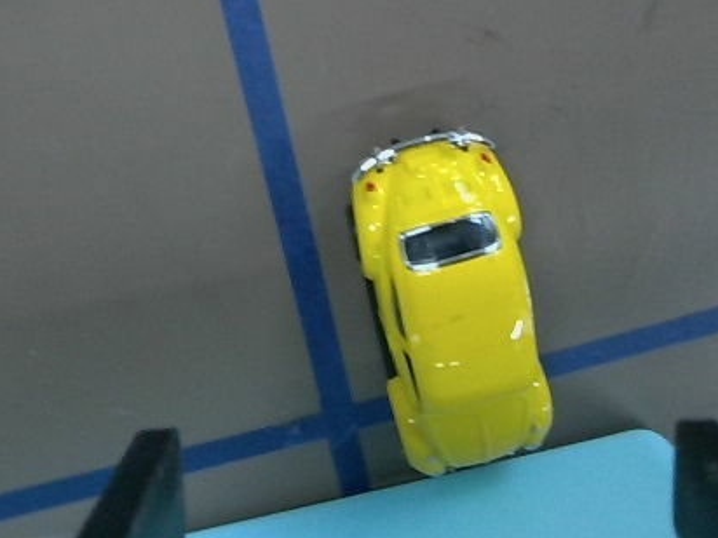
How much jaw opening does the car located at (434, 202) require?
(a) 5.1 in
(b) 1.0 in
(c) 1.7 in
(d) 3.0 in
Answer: (c) 1.7 in
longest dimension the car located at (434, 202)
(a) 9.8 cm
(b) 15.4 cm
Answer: (a) 9.8 cm
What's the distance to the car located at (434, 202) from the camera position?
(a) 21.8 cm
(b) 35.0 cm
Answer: (a) 21.8 cm
